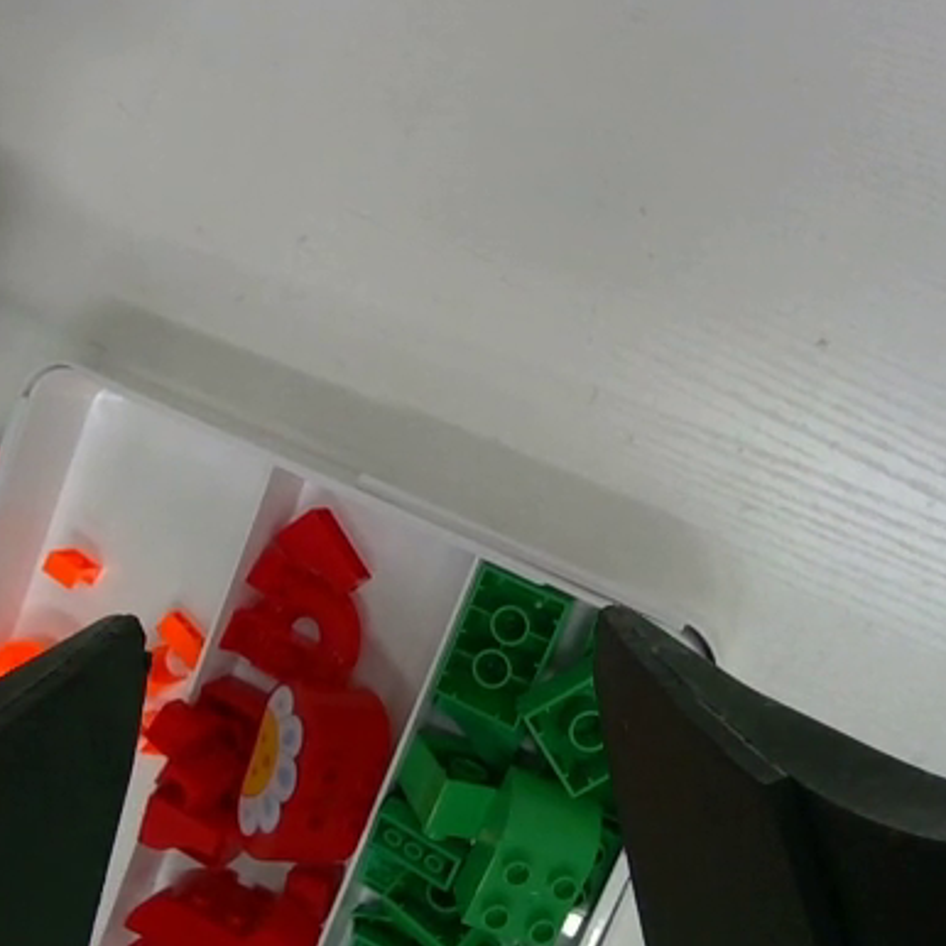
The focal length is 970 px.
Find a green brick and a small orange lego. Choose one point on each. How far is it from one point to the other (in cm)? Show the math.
Green brick: at (562, 707), depth: about 30.8 cm
Small orange lego: at (72, 567), depth: about 38.5 cm
Difference in the image plane: about 18.7 cm
Depth difference = 38.5 - 30.8 = 7.7 cm
Straight-line distance = sqrt(difference in the image plane^2 + depth difference^2) = sqrt(18.7^2 + 7.7^2) = 20.2 cm
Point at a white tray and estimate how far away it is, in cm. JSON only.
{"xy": [177, 501], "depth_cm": 38.6}
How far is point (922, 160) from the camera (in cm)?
31.4
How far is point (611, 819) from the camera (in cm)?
31.8
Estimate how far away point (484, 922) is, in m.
0.295
